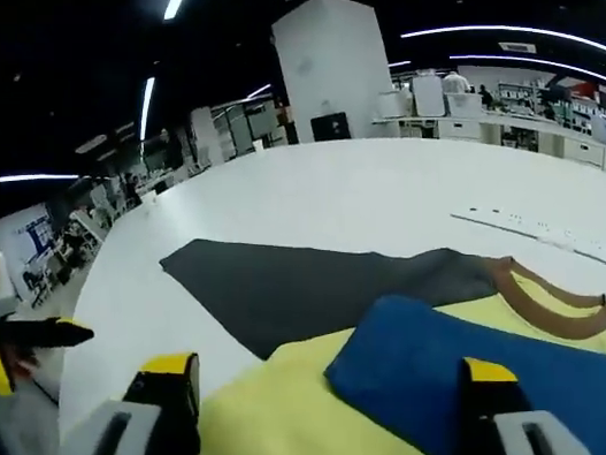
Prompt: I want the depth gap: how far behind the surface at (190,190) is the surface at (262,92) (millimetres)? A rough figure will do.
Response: Roughly 4328 mm

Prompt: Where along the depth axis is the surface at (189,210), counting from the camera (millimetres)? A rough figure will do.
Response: Roughly 643 mm

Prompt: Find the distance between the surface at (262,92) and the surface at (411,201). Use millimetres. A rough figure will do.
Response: Roughly 6065 mm

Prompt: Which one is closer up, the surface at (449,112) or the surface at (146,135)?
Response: The surface at (449,112)

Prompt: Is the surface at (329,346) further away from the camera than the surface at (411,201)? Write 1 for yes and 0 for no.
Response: 0

